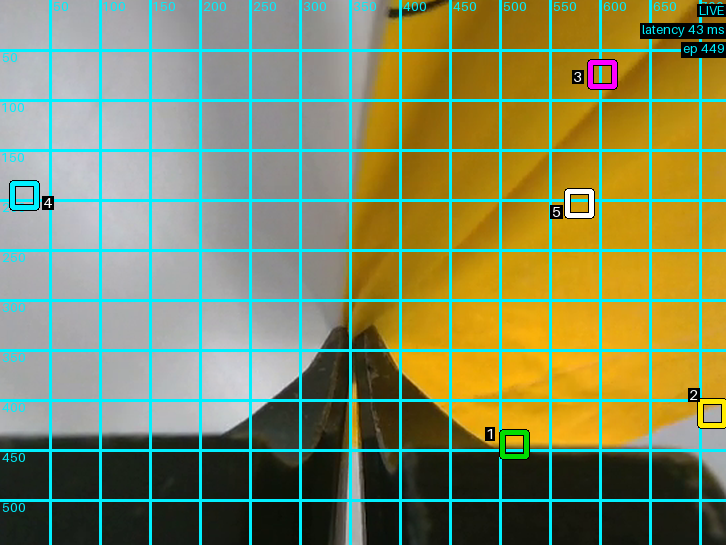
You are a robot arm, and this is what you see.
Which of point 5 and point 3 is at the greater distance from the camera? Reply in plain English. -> The more distant is point 5.
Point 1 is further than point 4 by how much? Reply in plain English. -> Point 1 is farther by 3.1 inches.
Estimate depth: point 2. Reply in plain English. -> 7.8 inches, roughly.
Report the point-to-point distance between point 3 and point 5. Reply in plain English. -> Just about 1.3 inches.
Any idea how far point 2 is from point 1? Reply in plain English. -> ~3.1 inches
